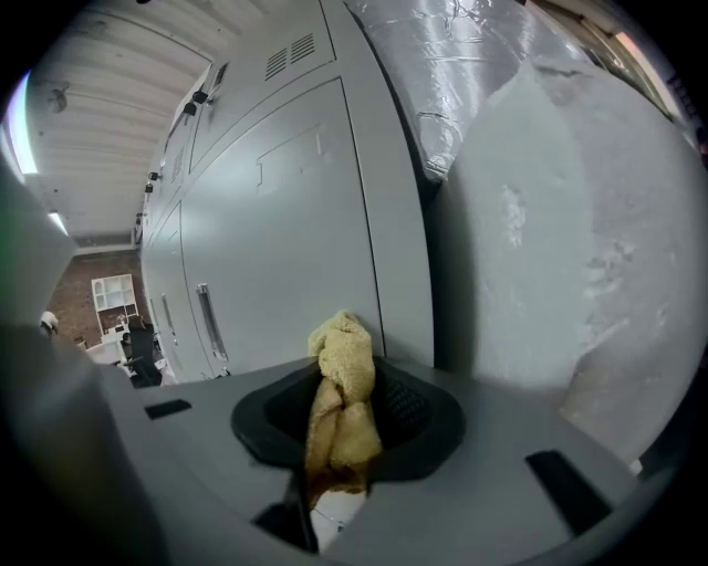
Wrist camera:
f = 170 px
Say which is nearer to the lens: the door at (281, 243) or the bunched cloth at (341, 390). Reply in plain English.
The bunched cloth is in front.
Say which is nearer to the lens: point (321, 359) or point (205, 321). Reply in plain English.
Point (321, 359) is in front.
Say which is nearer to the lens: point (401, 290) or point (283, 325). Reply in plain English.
Point (401, 290) is in front.
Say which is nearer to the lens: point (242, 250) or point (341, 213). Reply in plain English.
Point (341, 213) is in front.
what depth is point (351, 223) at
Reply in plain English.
It's about 9.8 cm away.
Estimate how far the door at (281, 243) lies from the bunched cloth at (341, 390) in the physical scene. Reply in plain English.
Roughly 10.5 cm in a straight line.
